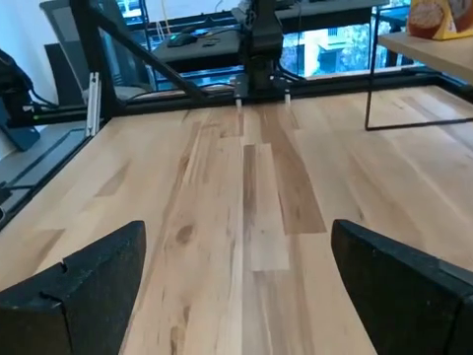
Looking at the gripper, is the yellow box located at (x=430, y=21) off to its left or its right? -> right
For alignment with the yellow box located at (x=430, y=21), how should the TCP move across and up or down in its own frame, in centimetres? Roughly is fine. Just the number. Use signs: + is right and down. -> 25, -10
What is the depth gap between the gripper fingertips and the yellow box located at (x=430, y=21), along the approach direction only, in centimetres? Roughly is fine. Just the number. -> 33
